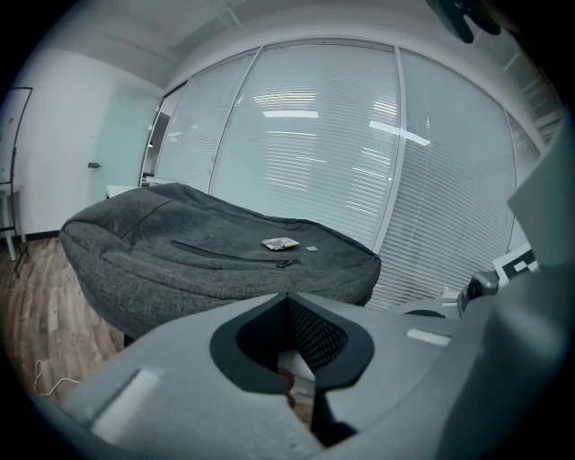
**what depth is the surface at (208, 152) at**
Approx. 34.5 in.

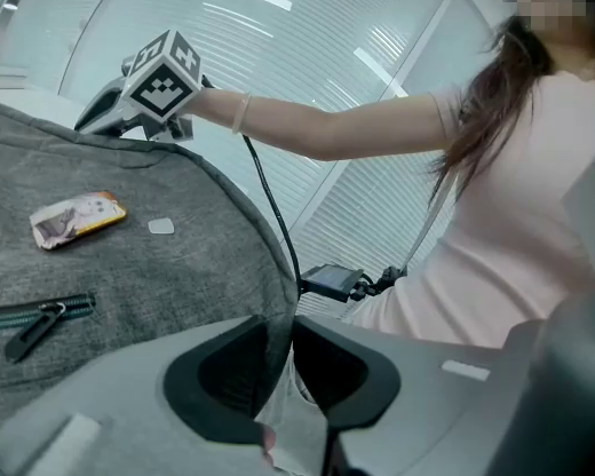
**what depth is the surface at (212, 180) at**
Approx. 7.6 in.

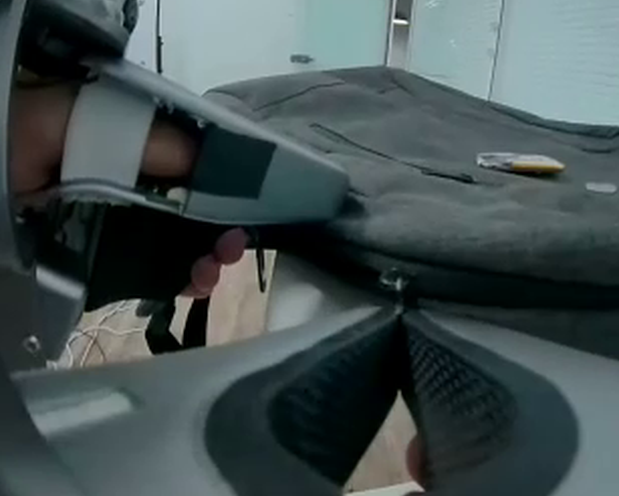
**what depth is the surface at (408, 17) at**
Approx. 86.5 in.

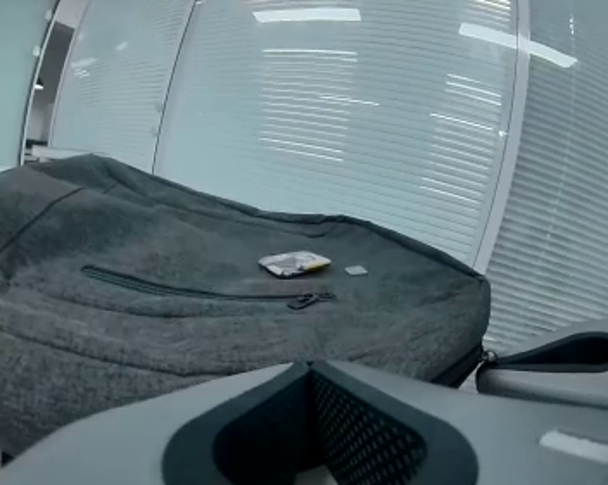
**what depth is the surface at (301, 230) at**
Approx. 14.6 in.

